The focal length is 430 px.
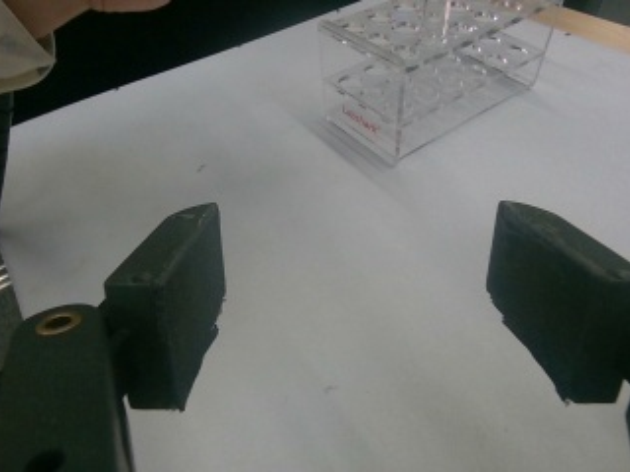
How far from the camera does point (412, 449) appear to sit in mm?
173

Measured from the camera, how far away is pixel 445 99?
28.8 cm

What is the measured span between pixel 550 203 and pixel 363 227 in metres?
0.12

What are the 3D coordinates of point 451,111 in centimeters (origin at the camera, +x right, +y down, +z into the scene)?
(10.1, -9.3, 31.4)

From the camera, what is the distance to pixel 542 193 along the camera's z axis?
26.3 cm

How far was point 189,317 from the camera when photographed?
83 millimetres

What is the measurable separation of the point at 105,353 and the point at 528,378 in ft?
0.60

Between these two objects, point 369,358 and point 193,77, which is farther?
point 193,77

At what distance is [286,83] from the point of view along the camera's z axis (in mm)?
369

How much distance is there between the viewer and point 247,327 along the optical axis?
8.51 inches

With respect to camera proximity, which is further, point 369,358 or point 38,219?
point 38,219

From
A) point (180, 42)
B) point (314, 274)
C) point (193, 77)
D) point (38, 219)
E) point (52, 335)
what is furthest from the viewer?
point (180, 42)

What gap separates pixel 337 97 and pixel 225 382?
20.7 cm

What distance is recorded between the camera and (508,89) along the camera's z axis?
337 millimetres

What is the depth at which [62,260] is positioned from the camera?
0.837ft

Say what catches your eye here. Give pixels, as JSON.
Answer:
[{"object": "clear rack", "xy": [432, 67]}]

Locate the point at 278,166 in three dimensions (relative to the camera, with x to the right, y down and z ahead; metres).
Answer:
(-0.025, -0.048, 0.298)

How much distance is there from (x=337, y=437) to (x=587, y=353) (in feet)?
0.42
